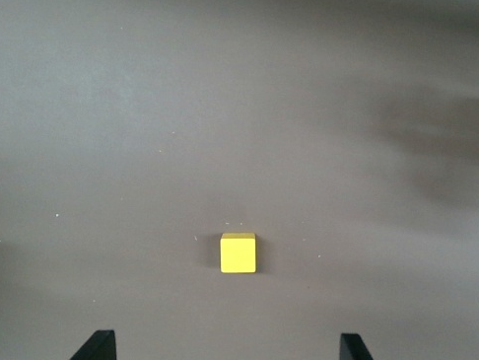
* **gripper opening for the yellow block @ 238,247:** 49 millimeters
